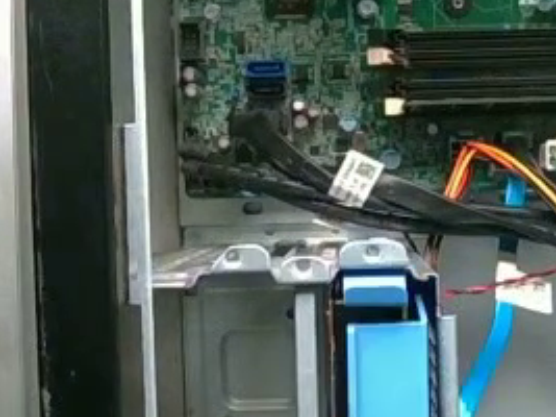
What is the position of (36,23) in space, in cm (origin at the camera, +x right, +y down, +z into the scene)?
(-5.7, -4.4, 20.1)

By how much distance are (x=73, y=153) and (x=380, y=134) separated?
0.175m

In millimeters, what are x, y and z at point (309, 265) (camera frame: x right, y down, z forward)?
(8, 15, 214)

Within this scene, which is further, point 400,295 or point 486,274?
point 486,274

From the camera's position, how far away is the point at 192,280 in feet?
0.713

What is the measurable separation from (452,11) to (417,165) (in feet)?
0.220

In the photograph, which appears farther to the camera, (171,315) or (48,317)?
(171,315)

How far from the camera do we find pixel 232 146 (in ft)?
1.166

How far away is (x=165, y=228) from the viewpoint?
13.04 inches

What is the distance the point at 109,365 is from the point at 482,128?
200 mm

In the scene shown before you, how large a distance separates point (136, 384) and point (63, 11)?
0.302 feet

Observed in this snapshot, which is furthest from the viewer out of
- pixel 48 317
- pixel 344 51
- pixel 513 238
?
pixel 344 51

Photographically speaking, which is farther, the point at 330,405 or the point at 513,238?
the point at 513,238

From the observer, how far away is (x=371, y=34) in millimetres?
332

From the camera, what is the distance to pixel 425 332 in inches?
8.52

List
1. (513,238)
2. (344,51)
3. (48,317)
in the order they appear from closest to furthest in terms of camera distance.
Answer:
(48,317) → (513,238) → (344,51)

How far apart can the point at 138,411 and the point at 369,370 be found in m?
0.059

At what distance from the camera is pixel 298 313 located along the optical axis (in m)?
0.217

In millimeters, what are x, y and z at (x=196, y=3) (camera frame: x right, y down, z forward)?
(-34, -87, 354)

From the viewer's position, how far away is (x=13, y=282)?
385 mm

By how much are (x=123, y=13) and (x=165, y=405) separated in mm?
178

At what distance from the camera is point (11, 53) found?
0.382 m

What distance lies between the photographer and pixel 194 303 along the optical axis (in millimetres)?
374
